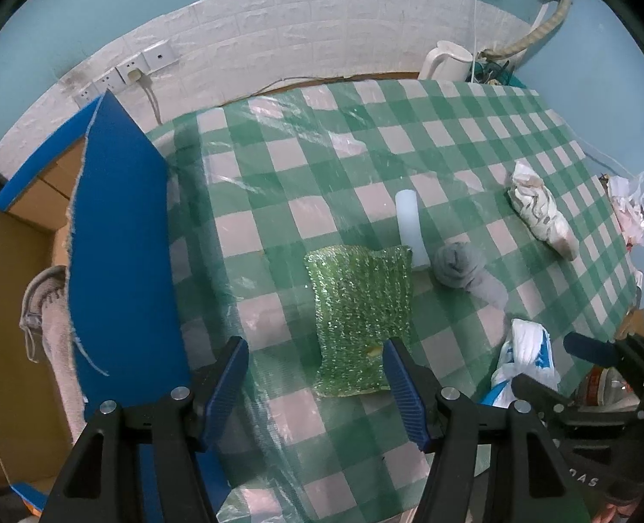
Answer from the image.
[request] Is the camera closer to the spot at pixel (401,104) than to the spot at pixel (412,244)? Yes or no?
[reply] No
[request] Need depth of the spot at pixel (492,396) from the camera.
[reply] About 0.141 m
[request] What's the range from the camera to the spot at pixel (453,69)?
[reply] About 0.549 m
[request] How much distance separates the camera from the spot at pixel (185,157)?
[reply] About 0.213 m
